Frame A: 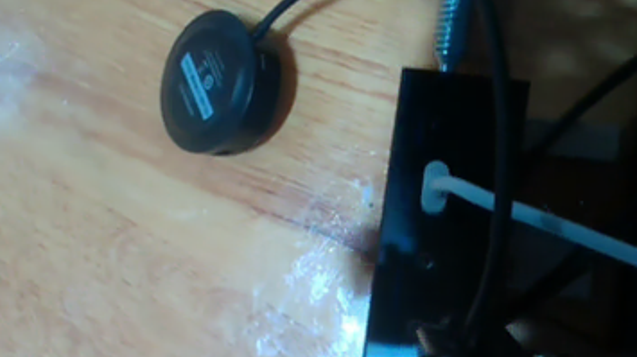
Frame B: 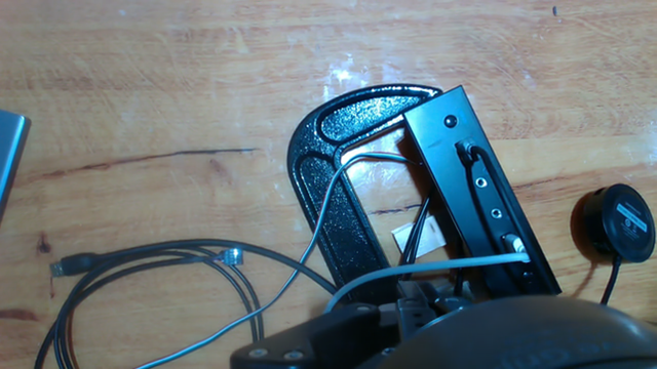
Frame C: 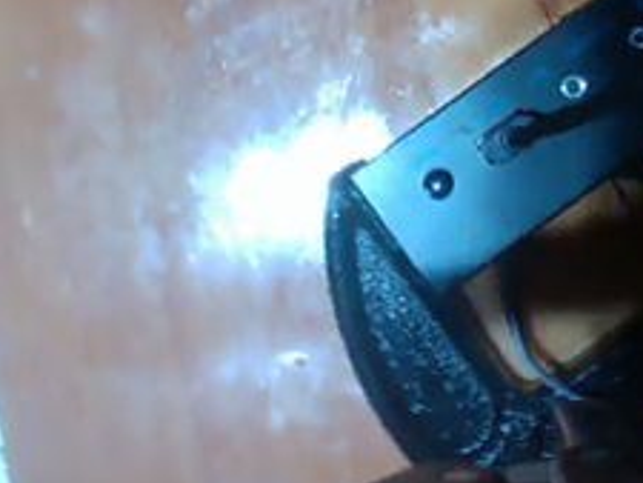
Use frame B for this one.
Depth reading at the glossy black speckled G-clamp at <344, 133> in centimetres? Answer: It's roughly 37.6 cm from the lens.
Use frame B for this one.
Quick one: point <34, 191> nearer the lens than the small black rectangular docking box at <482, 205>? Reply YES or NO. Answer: NO
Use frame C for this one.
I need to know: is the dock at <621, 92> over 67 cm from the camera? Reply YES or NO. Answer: NO
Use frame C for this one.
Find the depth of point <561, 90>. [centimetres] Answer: Somewhere near 34.0 cm.
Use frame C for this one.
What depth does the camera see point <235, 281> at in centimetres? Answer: Maybe 43.5 cm.
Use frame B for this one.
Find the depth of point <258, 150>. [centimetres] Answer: That's 38.9 cm.
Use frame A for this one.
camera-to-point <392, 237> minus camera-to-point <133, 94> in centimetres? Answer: My estimate is -10.4 cm.
